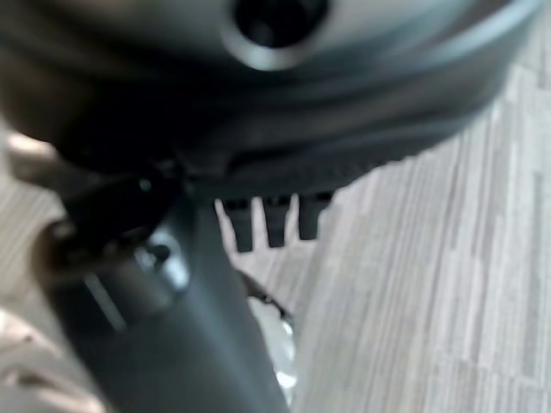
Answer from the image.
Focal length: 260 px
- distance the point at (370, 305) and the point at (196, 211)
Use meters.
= 0.654
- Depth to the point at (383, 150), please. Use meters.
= 0.061
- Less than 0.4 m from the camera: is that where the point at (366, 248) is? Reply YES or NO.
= NO
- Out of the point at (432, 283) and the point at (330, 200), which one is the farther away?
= point at (432, 283)
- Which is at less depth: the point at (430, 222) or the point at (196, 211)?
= point at (196, 211)
